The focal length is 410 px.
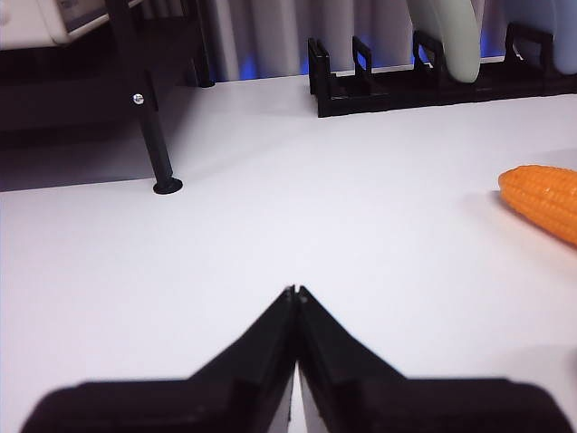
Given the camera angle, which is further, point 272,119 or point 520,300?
point 272,119

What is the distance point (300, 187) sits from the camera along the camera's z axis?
39.9cm

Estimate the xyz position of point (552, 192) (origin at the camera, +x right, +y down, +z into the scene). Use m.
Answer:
(0.188, -0.017, 0.291)

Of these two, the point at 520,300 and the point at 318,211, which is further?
the point at 318,211

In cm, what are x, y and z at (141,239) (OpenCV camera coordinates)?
(-12.2, 1.9, 34.7)

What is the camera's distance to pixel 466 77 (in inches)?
21.07

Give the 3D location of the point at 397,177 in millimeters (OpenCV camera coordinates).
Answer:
(107, -39, 403)

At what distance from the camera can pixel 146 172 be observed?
453mm

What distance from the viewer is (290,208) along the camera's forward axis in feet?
1.210

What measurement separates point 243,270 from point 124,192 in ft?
0.606

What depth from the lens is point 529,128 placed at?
474 millimetres

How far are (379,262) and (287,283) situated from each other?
0.069 m

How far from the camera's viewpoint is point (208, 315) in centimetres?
26.9

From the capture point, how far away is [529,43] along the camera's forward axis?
22.81 inches

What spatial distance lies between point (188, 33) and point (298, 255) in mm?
413

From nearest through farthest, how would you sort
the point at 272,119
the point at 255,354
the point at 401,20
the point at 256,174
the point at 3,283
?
the point at 255,354, the point at 3,283, the point at 256,174, the point at 272,119, the point at 401,20

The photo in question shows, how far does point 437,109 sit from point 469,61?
6.8cm

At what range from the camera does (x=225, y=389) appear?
0.182ft

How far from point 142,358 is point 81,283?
94mm

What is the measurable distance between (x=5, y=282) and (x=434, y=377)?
30.8 centimetres

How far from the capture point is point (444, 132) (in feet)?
1.577

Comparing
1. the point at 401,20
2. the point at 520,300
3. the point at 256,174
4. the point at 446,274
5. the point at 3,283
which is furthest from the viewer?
the point at 401,20
